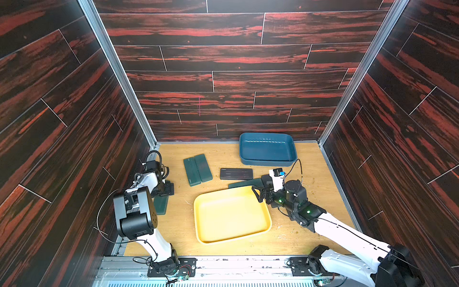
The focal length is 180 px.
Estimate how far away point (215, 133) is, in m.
1.198
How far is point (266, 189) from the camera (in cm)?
70.7
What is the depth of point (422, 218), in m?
0.604
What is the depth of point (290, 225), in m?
0.873
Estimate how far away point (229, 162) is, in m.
1.121
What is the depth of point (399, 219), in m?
0.687
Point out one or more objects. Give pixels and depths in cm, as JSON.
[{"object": "green pencil case", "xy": [192, 172], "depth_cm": 104.4}, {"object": "green pencil case", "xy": [205, 175], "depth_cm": 104.9}, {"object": "teal plastic tray", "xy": [270, 150], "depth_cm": 121.2}]
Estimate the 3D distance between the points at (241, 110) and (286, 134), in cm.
35.8
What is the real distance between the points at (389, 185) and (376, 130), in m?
0.248
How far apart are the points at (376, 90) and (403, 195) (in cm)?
46.3
